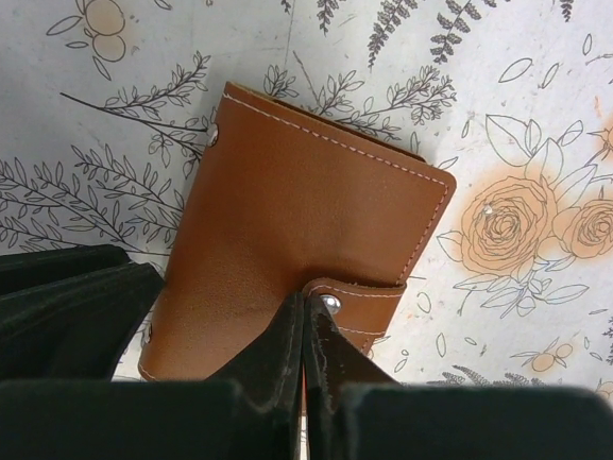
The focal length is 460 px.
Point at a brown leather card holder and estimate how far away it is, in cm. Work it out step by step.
Location: (317, 204)
Edge pixels: (178, 227), (397, 304)
Size in pixels = sqrt((397 - 178)^2 + (304 - 227)^2) = 232 px
Actual size: about 7.7 cm
Depth = focal length * actual size / size in pixels = 460 * 7.7 / 232 = 15.3 cm
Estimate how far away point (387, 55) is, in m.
0.143
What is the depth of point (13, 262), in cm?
12.0
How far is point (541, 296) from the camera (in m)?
0.196
